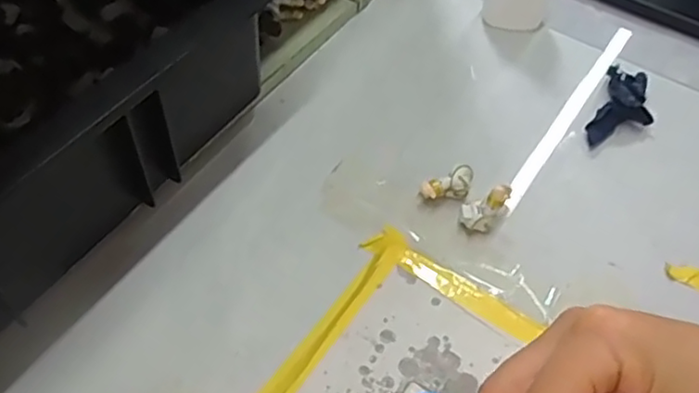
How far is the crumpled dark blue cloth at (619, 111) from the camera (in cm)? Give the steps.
Opposite edges: (645, 73), (591, 148)
Real size ≈ 6.0 cm
Apparent size = √((645 - 591)² + (148 - 73)²) = 92 px
Focal length ≈ 650 px
Depth = focal length × real size / apparent size = 650 × 6.0 / 92 = 42.4 cm
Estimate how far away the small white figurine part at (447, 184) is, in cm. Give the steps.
Opposite edges: (420, 195), (473, 170)
Real size ≈ 3.3 cm
Apparent size = √((473 - 420)² + (195 - 170)²) = 59 px
Depth = focal length × real size / apparent size = 650 × 3.3 / 59 = 36.4 cm
